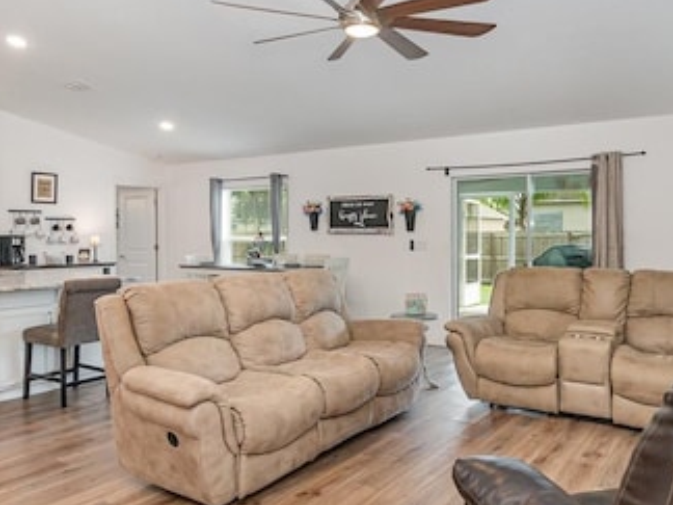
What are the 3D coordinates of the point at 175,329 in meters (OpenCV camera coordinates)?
(-0.87, 0.42, 3.30)

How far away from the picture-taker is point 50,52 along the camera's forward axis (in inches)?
224

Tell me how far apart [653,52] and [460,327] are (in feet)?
8.60

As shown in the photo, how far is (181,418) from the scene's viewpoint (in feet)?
8.98

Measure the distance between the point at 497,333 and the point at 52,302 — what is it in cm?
361

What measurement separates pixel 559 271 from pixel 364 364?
1.99 metres

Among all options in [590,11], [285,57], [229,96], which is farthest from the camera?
[229,96]

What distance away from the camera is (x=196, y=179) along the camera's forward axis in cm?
936

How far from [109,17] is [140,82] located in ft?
4.41

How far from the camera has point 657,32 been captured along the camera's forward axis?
155 inches

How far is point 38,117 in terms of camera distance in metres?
7.79

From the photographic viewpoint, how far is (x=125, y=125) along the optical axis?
771 centimetres

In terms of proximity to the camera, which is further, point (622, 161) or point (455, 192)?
point (455, 192)

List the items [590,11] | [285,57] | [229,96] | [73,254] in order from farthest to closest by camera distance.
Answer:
[73,254], [229,96], [285,57], [590,11]

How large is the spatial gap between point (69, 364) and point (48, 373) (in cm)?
30

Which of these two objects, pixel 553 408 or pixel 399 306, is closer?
pixel 553 408

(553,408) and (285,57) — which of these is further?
(285,57)

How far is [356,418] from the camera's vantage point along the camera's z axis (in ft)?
11.7

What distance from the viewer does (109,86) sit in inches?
252

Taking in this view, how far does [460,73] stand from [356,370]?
299 centimetres

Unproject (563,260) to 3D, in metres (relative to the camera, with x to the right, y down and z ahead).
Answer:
(2.52, 0.09, 6.10)

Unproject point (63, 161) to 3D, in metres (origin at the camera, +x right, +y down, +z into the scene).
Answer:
(-3.66, -1.26, 8.26)

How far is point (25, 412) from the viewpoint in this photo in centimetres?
442
